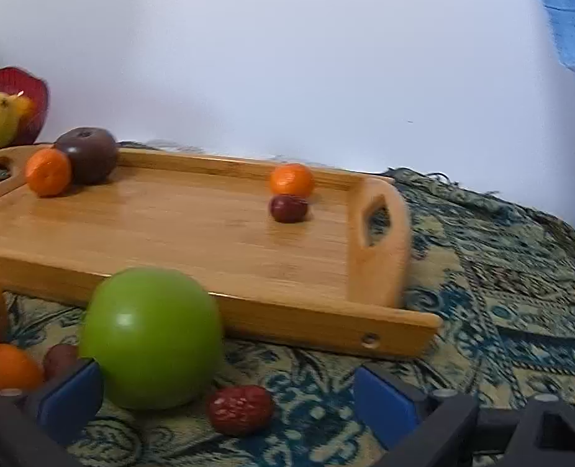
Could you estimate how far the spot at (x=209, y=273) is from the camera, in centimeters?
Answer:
About 26.6 cm from the camera.
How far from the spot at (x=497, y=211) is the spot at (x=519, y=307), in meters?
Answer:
The distance is about 0.200 m.
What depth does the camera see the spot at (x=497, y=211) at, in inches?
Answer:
I'd say 18.0 in.
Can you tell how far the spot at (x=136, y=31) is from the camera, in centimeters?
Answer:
61.6 cm.
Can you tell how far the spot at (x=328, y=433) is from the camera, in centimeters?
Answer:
Maybe 17.2 cm.
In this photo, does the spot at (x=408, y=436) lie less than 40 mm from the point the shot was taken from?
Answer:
no
